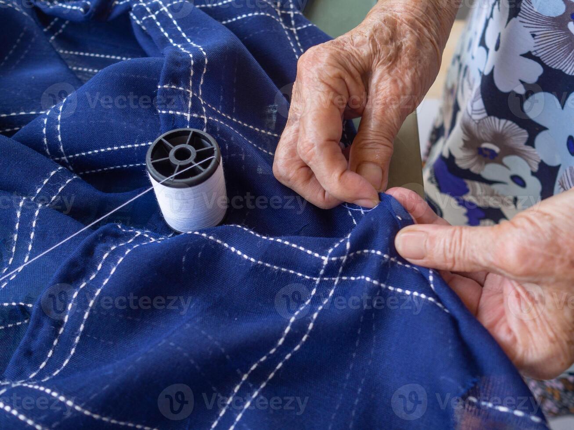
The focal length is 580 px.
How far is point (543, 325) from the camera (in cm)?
23.6
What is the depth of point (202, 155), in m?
0.247
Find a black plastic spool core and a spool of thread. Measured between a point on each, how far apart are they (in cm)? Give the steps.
Black plastic spool core: at (183, 157), depth ≈ 24.5 cm
Spool of thread: at (192, 183), depth ≈ 23.1 cm
Offset across the image ≈ 1.3 cm
Depth offset = 24.5 − 23.1 = 1.4 cm
Total distance = √(offset across the image² + depth offset²) = √(1.3² + 1.4²) = 1.9 cm
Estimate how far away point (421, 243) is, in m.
0.232
